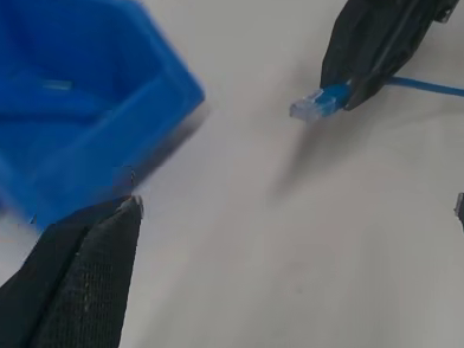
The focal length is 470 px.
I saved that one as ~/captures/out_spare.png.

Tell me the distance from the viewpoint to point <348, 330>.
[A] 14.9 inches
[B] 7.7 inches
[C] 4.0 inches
[B]
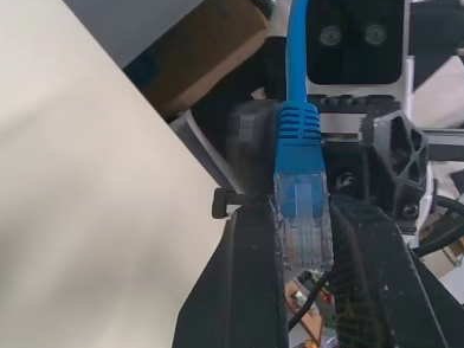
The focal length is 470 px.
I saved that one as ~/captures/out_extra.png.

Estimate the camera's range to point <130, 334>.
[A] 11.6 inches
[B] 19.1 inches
[A]
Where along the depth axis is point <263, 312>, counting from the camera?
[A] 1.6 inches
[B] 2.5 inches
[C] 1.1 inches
[B]
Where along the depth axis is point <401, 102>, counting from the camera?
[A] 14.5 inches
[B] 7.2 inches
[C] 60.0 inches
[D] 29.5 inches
[B]
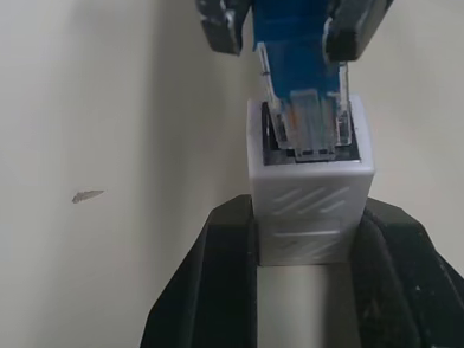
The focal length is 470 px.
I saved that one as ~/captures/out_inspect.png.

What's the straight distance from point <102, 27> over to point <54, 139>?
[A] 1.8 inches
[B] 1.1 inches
[A]
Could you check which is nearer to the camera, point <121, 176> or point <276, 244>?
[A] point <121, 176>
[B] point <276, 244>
[B]
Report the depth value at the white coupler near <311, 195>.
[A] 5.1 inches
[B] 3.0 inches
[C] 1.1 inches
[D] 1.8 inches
[B]
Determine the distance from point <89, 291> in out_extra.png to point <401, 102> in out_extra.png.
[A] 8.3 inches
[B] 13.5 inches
[A]
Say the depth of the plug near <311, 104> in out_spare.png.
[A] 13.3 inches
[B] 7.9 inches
[B]
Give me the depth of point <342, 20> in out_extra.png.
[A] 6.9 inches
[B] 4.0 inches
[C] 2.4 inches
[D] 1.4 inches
[A]
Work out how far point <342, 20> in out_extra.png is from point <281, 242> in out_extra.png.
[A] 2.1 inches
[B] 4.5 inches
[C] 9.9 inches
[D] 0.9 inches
[B]
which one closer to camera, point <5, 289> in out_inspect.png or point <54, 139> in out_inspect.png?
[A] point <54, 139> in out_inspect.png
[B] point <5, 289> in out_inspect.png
[B]
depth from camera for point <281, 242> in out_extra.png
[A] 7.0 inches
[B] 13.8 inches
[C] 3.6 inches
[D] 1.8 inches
[C]
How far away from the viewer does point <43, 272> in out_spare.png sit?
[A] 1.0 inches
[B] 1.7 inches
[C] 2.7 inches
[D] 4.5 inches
[C]
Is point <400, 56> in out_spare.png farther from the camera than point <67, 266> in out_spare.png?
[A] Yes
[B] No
[A]
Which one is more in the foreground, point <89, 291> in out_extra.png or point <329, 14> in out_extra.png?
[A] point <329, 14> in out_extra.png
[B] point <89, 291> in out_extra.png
[A]
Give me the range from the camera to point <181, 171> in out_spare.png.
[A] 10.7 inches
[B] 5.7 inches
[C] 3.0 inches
[A]
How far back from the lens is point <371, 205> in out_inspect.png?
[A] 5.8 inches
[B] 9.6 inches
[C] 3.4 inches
[C]
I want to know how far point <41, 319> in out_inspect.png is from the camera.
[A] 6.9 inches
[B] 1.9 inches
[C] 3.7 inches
[C]
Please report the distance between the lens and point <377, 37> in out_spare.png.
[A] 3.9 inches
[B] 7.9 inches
[B]
